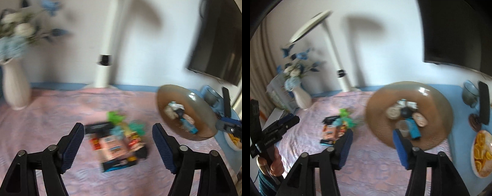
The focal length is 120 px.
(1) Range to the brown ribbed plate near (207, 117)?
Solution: The camera is 13.7 in from the brown ribbed plate near (207, 117).
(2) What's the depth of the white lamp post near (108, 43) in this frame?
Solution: I'd say 11.9 in.
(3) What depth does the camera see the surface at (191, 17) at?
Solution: It's about 13.7 in away.
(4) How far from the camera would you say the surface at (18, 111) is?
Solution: It's 9.5 in away.
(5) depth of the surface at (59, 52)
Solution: About 13.6 in.
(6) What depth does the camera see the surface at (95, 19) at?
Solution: It's roughly 12.0 in from the lens.
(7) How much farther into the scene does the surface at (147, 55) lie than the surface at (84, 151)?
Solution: It's 8.5 in deeper.
